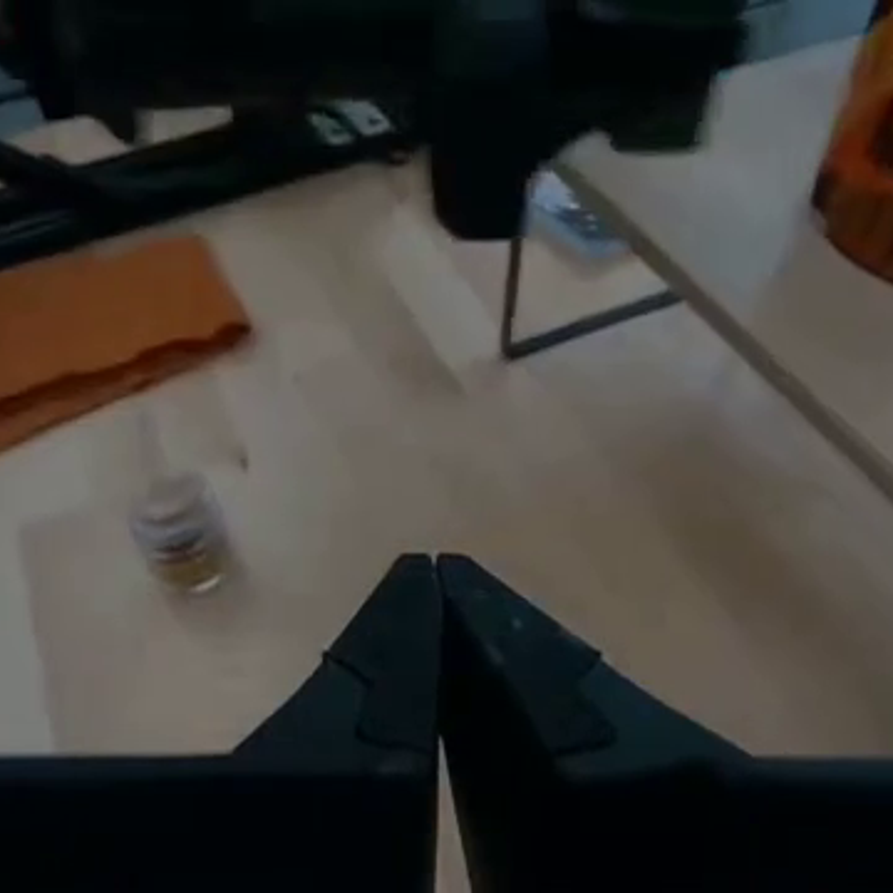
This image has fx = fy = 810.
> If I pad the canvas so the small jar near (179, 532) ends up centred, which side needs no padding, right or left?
Right
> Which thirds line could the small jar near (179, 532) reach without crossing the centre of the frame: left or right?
Left
